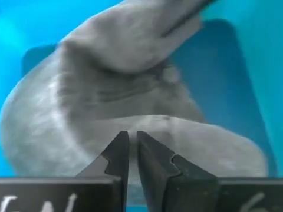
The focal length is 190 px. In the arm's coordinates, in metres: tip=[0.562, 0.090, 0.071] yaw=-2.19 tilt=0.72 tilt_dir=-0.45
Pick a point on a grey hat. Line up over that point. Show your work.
Grey hat: pixel (101, 101)
Spot straight below the gripper: (138, 156)
Offset right in the image ≈ -0.029 m
Offset up in the image ≈ 0.046 m
Image right, in the arm's axes = (cos(yaw), sin(yaw)) = (cos(-2.19), sin(-2.19)) = (-0.580, -0.814)
Image up, in the arm's axes = (-sin(yaw), cos(yaw)) = (0.814, -0.580)
Move = offset right × image right + offset up × image up = -0.029 × (-0.580, -0.814) + 0.046 × (0.814, -0.580) = (0.054, -0.003) m
Goal = tip + move = (0.562, 0.090) + (0.054, -0.003) = (0.616, 0.087) m
Distance to move = √(0.054² + (-0.003)²) = 0.054 m
Lined up before moving (within 0.02 m)? 0.054 ≥ 0.02, so no
